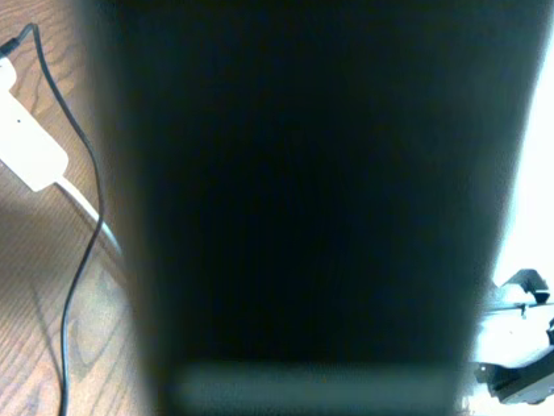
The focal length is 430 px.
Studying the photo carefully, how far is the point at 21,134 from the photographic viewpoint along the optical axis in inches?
18.46

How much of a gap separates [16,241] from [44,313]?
79 millimetres

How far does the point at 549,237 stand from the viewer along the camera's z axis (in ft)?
13.078

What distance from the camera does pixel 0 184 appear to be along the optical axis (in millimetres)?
450

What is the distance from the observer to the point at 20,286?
42.3 centimetres

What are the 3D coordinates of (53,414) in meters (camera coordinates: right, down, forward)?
(-0.207, 0.191, 0.401)

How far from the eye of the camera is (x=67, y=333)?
45.1cm

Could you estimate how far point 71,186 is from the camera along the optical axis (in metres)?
0.531

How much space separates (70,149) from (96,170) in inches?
1.82

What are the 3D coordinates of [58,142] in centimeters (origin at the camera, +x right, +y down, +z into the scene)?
(-28.0, -8.4, 55.1)

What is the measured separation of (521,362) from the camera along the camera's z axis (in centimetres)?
37.4

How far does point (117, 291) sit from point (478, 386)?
16.56 inches

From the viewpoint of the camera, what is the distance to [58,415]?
1.330 feet

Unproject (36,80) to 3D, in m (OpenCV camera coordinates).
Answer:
(-0.316, -0.167, 0.562)

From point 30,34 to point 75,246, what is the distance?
1.030 feet

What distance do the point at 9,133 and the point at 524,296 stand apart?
1.751 feet

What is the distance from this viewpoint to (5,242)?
0.429m

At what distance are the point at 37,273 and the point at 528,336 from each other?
47.4cm
